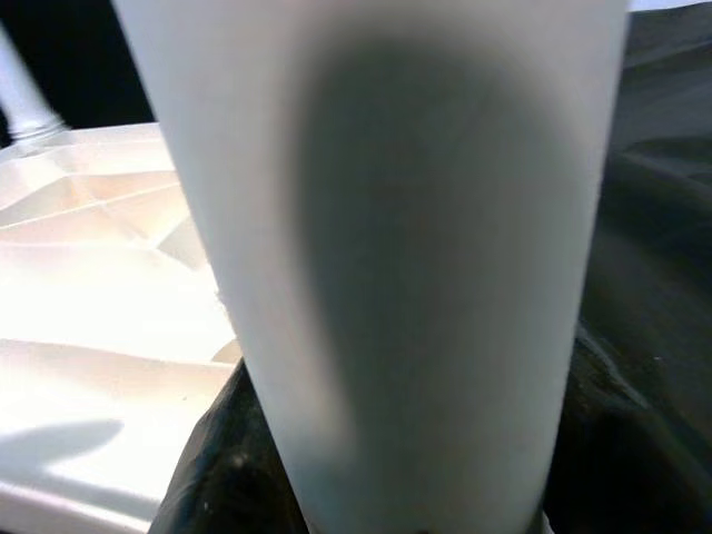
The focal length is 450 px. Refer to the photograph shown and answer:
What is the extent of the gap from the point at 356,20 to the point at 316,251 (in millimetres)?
23

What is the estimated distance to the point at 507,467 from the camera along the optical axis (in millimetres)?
56

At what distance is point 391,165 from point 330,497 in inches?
1.72

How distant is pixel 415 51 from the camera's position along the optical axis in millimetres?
39

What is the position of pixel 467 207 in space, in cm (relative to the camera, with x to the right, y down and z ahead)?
(1.1, -0.6, 4.6)

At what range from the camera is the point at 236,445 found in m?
0.059

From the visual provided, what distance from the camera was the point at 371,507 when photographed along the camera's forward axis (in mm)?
58

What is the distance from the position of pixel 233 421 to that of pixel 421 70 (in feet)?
0.163

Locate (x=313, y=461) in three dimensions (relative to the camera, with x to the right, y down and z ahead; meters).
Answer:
(-0.006, 0.026, 0.058)

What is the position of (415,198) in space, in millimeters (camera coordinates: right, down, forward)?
(6, -6, 45)

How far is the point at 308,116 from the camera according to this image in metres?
0.043

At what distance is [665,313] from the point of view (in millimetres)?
198

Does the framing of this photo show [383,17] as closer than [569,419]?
Yes

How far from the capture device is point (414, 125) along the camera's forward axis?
0.138 feet

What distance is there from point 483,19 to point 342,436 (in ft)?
0.154

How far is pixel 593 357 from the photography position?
0.061 metres

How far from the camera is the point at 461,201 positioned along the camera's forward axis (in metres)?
0.046
